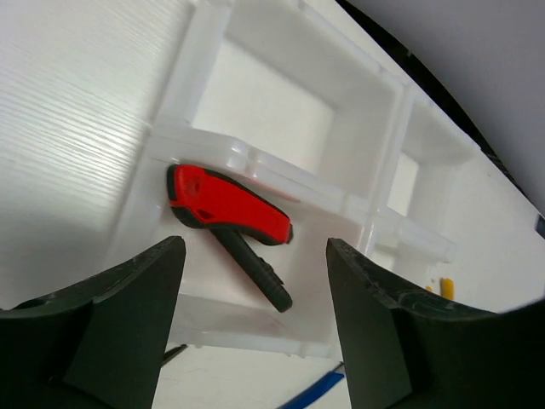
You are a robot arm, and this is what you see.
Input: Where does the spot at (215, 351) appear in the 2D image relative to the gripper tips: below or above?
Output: The spot at (215, 351) appears below the gripper tips in the 2D image.
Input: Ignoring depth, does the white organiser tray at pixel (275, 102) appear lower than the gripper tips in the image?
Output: No.
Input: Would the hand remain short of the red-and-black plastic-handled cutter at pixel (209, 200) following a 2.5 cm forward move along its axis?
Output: yes
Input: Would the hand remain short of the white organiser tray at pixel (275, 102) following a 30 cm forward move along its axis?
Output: no
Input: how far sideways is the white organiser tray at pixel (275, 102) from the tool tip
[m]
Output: Something like 0.013 m to the right.
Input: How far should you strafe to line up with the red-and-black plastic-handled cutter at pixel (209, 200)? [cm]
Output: Roughly 3.3 cm to the left.
